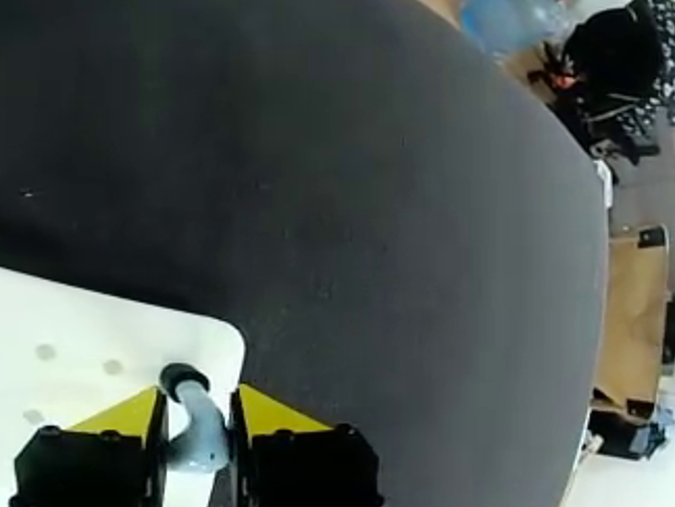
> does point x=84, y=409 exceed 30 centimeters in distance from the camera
Nope
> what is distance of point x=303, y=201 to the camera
Depth: 16 centimeters.
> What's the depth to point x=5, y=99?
I'd estimate 10 centimeters.
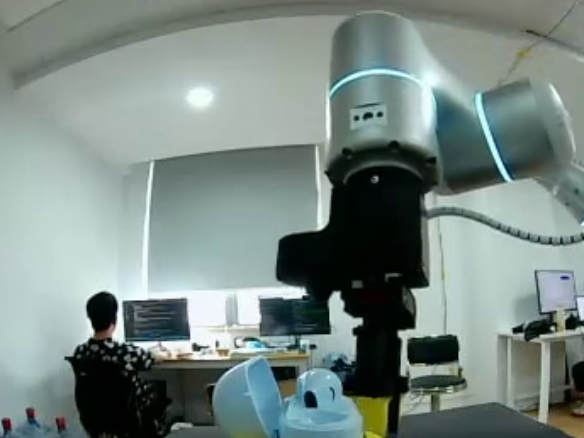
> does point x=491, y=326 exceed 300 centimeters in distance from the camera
Nope
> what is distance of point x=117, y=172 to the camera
Depth: 312 centimeters.
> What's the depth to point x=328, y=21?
I'd estimate 172 centimeters.
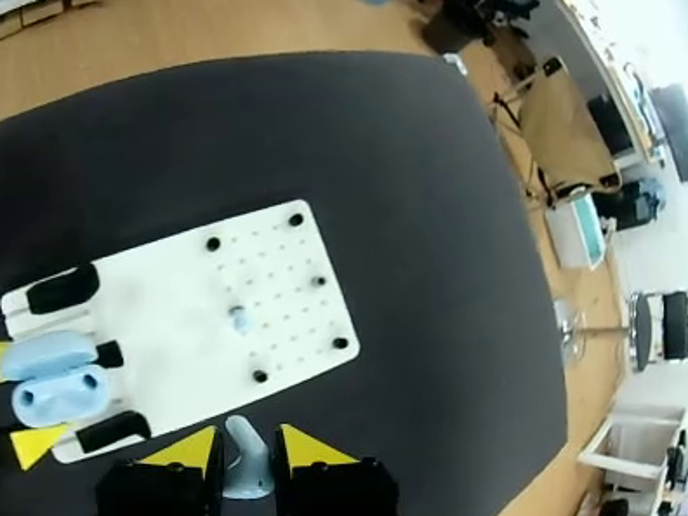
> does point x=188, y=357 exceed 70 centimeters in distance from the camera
Nope
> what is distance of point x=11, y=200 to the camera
Depth: 23 centimeters.
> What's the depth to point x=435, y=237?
I'd estimate 42 centimeters.
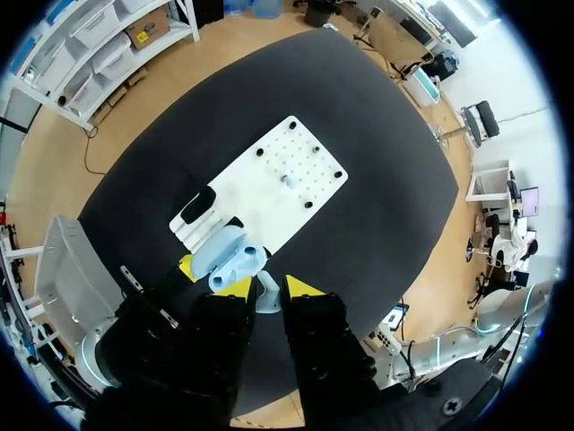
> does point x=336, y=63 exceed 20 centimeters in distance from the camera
Yep
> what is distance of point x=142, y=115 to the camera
Depth: 96 centimeters.
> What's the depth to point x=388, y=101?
I'd estimate 37 centimeters.
